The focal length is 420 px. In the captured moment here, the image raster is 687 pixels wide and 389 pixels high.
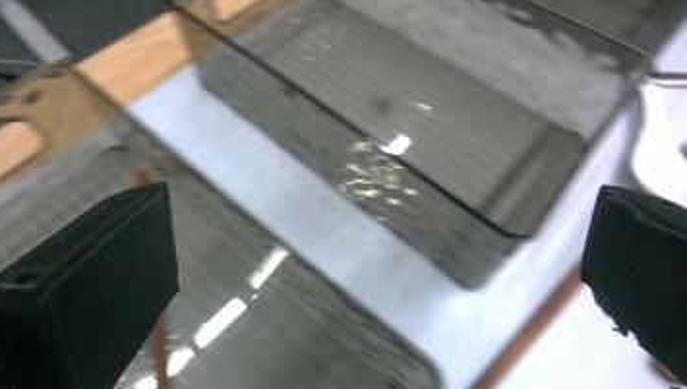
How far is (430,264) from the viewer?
0.834ft

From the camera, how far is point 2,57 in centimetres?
120.6

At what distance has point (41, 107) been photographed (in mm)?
238

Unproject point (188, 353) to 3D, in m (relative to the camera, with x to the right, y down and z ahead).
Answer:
(-0.083, 0.085, 0.226)

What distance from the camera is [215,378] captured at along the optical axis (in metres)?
0.221

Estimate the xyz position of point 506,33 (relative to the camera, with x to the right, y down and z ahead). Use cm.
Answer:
(11.3, -11.1, 28.9)

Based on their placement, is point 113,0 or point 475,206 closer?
point 475,206

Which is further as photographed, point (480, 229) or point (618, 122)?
point (618, 122)

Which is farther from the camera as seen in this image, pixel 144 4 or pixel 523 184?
pixel 144 4

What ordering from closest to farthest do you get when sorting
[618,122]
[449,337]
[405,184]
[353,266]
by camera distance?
[405,184], [449,337], [353,266], [618,122]

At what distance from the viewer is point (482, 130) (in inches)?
11.96

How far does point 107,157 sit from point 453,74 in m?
0.264

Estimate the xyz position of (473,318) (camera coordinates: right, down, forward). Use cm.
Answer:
(7.3, 7.0, 23.9)

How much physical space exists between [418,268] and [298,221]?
8.0 cm

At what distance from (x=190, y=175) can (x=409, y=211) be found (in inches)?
4.51

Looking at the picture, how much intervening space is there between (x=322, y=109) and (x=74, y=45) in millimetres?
1339

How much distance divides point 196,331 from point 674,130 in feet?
1.163

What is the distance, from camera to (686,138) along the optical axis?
0.303 m

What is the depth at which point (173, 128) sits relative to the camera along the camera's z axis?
0.998 feet

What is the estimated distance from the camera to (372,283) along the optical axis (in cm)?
24.8

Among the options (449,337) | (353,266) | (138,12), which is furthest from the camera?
(138,12)

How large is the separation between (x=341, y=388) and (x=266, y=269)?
0.250ft

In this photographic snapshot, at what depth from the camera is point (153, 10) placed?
1.311 meters
